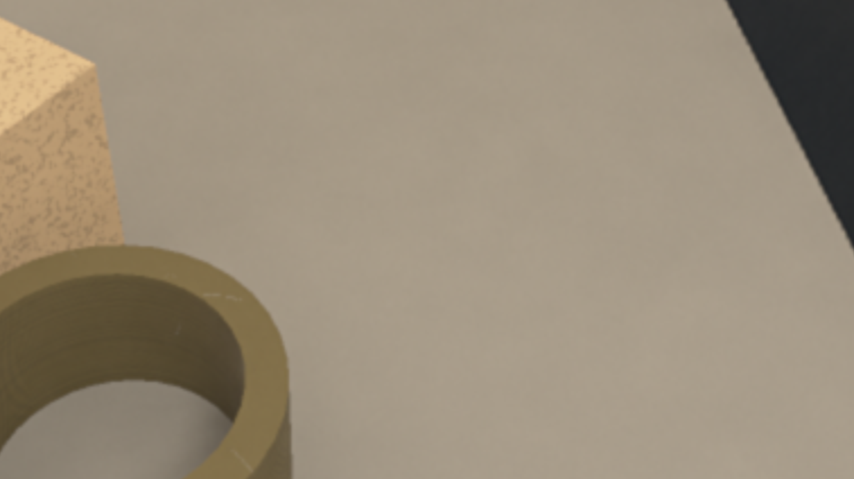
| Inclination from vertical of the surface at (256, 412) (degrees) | 90 |
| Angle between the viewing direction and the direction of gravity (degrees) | 44 |
